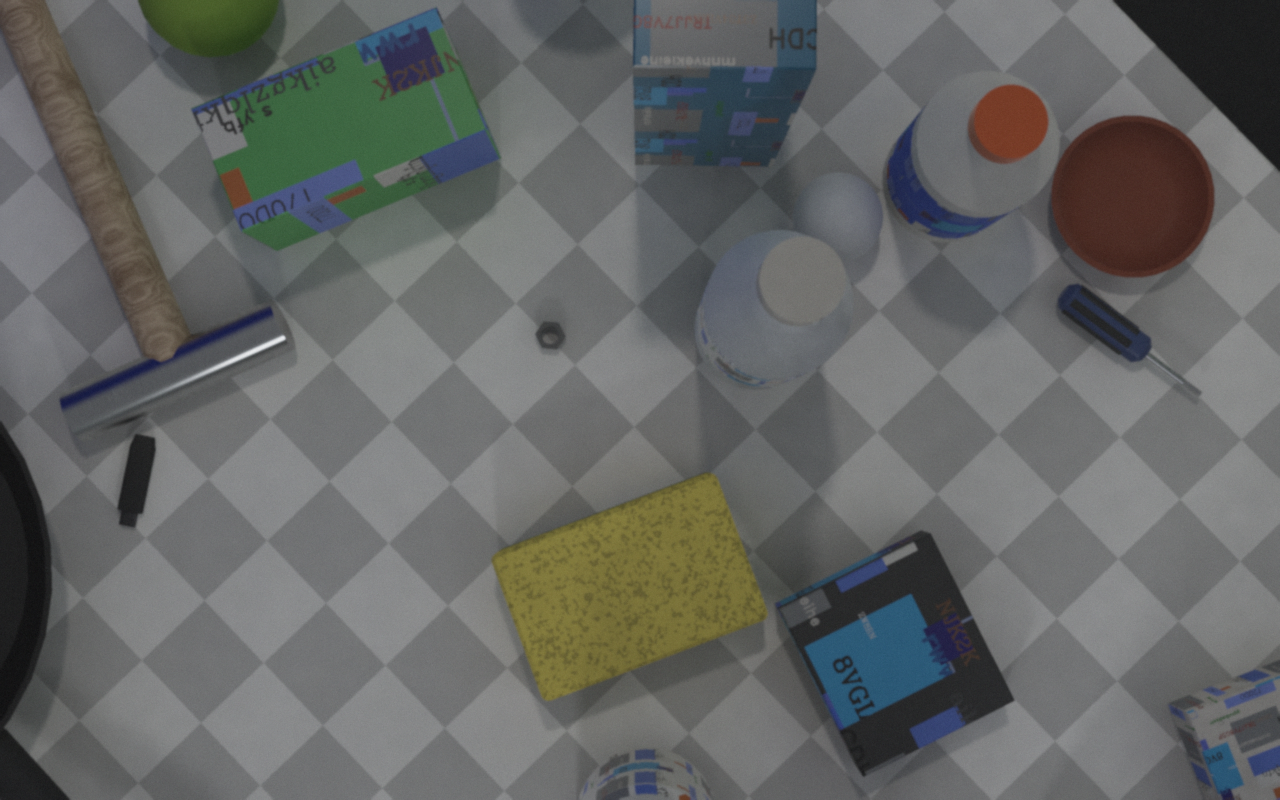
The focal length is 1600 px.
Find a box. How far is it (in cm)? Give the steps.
Position in the image: (719, 78)
Edges: (633, 83), (809, 83)
Apparent size = 809 - 633 = 176 px
True size: about 6.7 cm
Distance = focal length * true size / apparent size = 1600 * 6.7 / 176 = 60.9 cm
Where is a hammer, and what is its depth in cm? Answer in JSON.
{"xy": [126, 254], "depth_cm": 76.2}
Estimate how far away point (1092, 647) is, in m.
0.782
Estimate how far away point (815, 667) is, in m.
0.753
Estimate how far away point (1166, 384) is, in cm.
78.5
